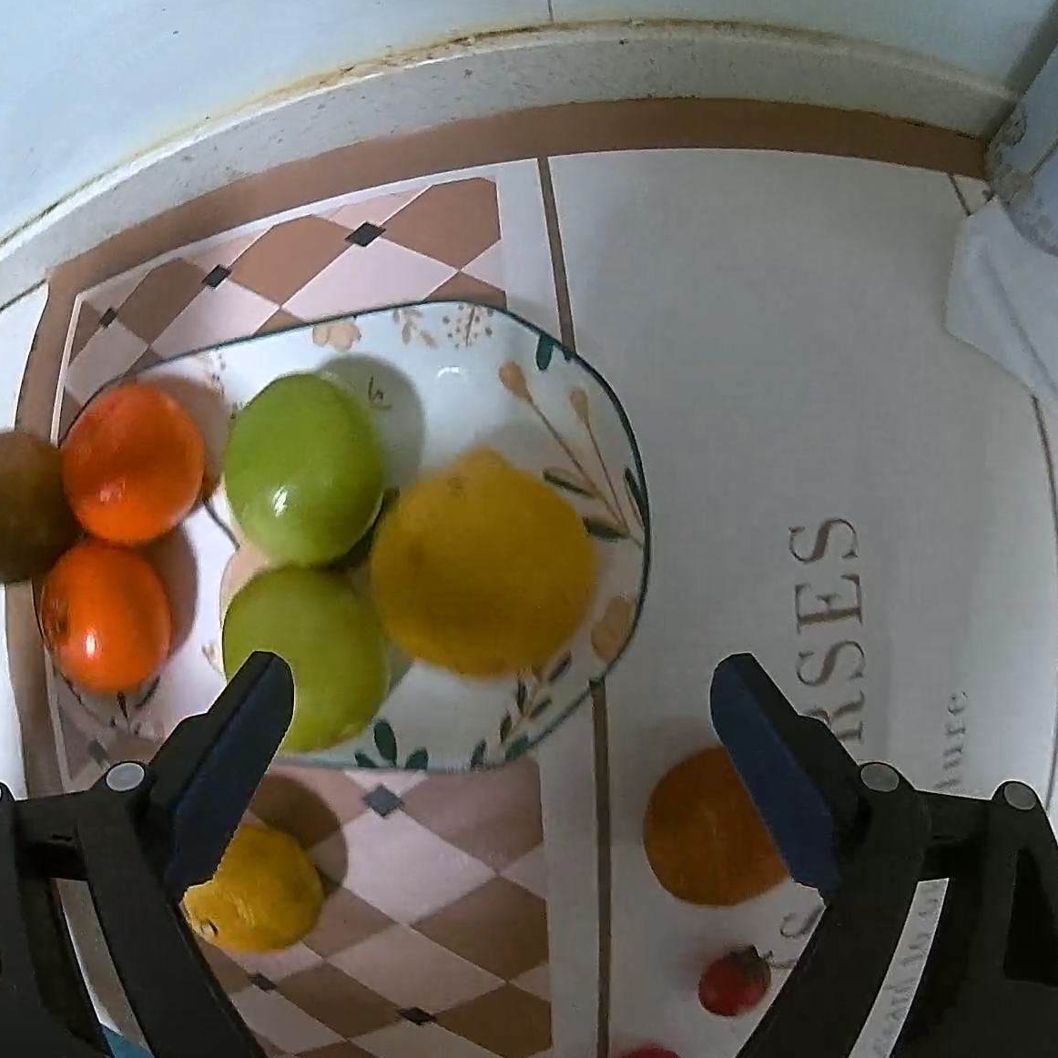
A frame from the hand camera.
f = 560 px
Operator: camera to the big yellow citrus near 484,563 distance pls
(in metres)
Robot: 0.131 metres.
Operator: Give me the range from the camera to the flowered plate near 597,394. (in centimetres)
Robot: 17.1 centimetres.
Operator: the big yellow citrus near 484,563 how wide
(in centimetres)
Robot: 5.8 centimetres.
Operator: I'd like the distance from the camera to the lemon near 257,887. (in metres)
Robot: 0.150 metres.
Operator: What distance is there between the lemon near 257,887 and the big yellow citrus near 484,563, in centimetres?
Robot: 14.7 centimetres.
